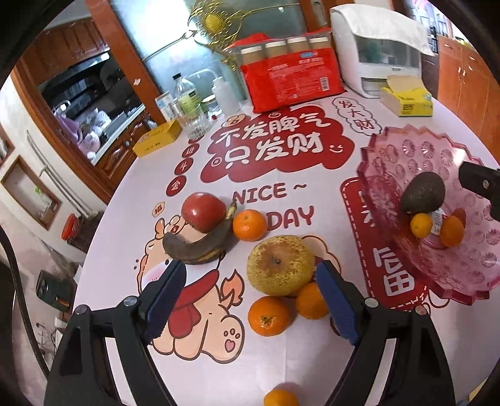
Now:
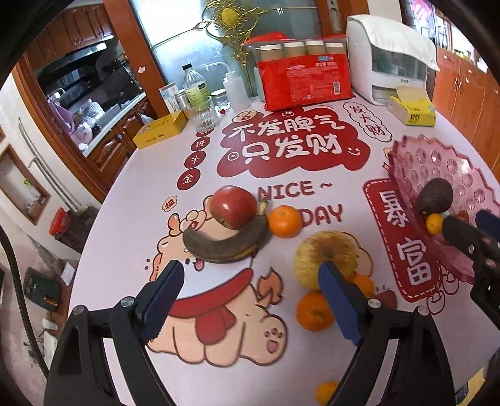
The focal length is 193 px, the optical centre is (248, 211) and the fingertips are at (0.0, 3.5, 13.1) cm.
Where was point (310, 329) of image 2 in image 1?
[259, 332]
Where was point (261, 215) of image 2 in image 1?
[228, 219]
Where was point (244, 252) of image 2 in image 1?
[208, 254]
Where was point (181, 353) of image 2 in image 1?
[155, 344]
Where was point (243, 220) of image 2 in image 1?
[210, 224]
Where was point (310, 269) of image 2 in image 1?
[256, 274]
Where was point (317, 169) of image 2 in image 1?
[293, 170]
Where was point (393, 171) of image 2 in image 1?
[365, 167]
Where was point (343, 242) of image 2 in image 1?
[293, 248]
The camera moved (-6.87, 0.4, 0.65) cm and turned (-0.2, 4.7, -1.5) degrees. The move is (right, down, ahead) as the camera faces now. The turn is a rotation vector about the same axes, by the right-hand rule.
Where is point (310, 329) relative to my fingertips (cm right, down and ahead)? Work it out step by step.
Match in image 1: (259, 332)
Lens distortion: too large to triangulate
Depth ≈ 16.2 cm
Right of the camera ≈ 6.3 cm
Down from the camera ≈ 11.9 cm
From the fingertips = (right, down, depth) - fingertips = (6.3, 11.9, 16.2) - (0.0, 3.5, 13.1) = (6.3, 8.4, 3.1) cm
Is that point where the fingertips would close? no
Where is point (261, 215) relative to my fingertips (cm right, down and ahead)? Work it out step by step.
Match in image 1: (228, 219)
Lens distortion: small
With the camera's turn undone = (228, 219) rotated by (0.2, -4.7, 1.5) degrees = (212, 218)
Parallax in x = 212 - 261 = -49 px
Pixels from centre = 212 - 248 = -36 px
Depth = (focal length * move right - pixels from centre * move ahead) / parallax = (193 * (-6.87) - (-36) * 0.65) / (-49) = (-1325.91 - (-23.4)) / (-49) = -1302.51 / (-49) = 26.6 cm
Right of the camera = (x - centre x) * depth / focal length = (261 - 248) * 26.6 / 193 = 1.8 cm
Down from the camera = (y - centre y) * depth / focal length = (215 - 211) * 26.6 / 193 = 0.6 cm
From the fingertips = (right, down, depth) - fingertips = (1.8, 0.6, 26.6) - (0.0, 3.5, 13.1) = (1.8, -2.9, 13.5) cm
Is that point where the fingertips would close? no
